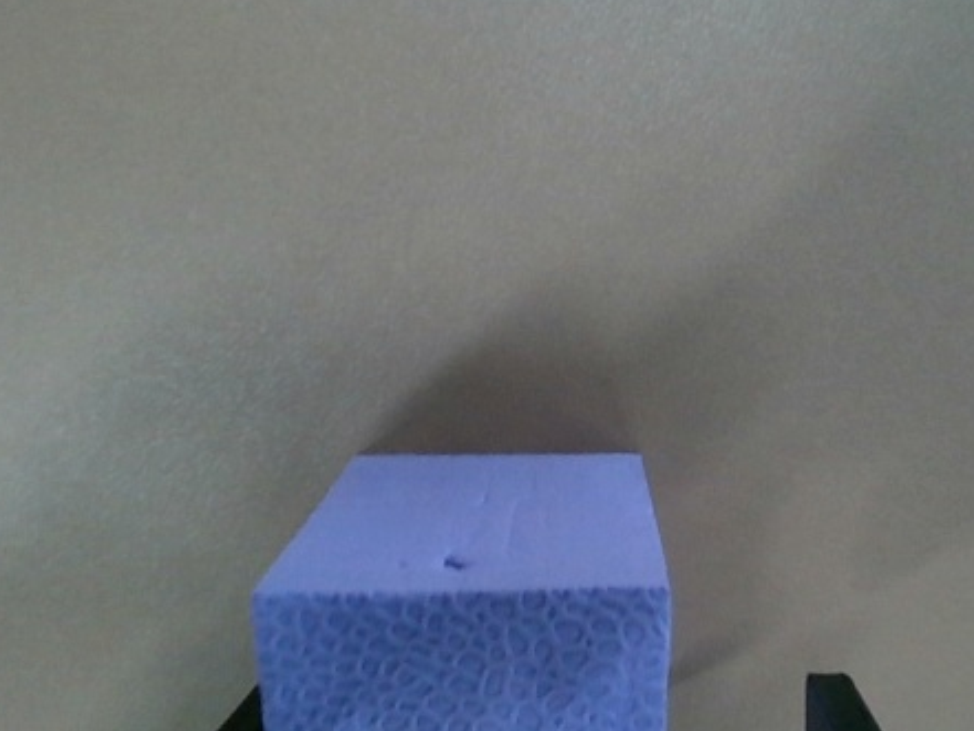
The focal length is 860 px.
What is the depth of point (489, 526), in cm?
13.6
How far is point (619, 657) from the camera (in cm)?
11.5
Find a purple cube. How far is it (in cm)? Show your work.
Position in the image: (462, 619)
Opposite edges: (261, 681), (665, 681)
Apparent span = 665 - 261 = 404 px
Physical span ≈ 5.5 cm
Depth = focal length · physical span / apparent span = 860 · 5.5 / 404 = 11.7 cm
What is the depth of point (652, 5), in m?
0.157
